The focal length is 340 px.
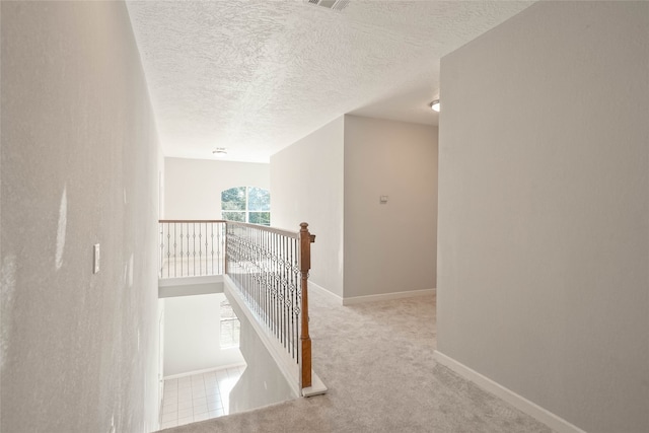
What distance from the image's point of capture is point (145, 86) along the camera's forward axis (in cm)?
340

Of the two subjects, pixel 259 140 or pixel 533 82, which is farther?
pixel 259 140

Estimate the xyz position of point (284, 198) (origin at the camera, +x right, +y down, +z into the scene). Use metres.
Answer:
(-0.80, -0.37, 6.88)

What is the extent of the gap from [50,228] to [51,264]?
4.0 inches

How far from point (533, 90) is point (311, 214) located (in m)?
3.82

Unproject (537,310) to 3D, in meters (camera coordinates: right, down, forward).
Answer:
(1.32, 0.58, 2.11)

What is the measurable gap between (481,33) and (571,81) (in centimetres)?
83

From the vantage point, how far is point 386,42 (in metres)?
2.64

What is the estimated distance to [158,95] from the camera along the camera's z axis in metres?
3.86

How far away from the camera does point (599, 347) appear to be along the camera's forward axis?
180 centimetres

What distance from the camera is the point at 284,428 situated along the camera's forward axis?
1966mm

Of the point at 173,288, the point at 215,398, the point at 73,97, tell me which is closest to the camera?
the point at 73,97

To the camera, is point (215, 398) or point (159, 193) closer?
point (159, 193)

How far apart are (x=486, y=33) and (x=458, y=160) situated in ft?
2.99

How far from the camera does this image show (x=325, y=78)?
334 cm

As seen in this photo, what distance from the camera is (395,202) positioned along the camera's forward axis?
15.8 ft

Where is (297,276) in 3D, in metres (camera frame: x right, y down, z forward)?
(-0.21, 0.46, 2.63)

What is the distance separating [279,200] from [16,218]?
253 inches

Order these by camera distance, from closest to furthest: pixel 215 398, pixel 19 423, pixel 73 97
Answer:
pixel 19 423
pixel 73 97
pixel 215 398

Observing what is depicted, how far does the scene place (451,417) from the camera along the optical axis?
2094 millimetres

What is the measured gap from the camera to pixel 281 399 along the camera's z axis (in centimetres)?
279

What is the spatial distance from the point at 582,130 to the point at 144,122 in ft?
11.6

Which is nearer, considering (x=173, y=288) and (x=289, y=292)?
(x=289, y=292)
